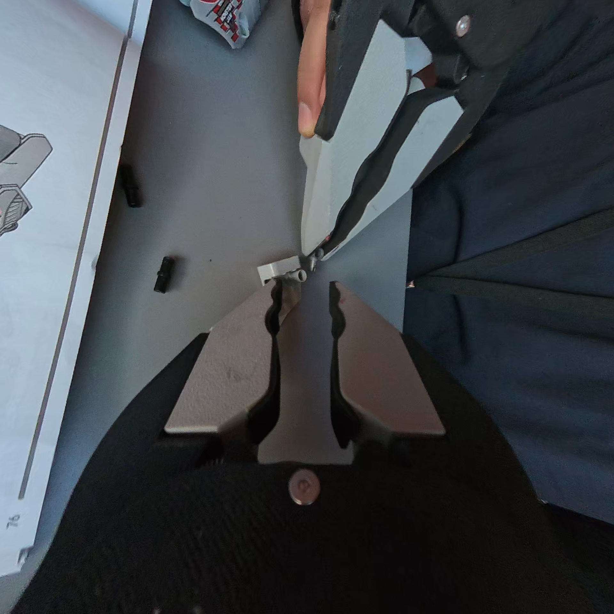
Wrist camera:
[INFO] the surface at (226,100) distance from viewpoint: 137 millimeters.
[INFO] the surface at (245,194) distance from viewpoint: 144 millimeters.
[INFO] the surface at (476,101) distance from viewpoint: 126 millimeters.
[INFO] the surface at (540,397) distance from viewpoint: 209 millimeters.
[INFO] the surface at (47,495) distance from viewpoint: 93 millimeters.
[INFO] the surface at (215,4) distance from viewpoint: 119 millimeters.
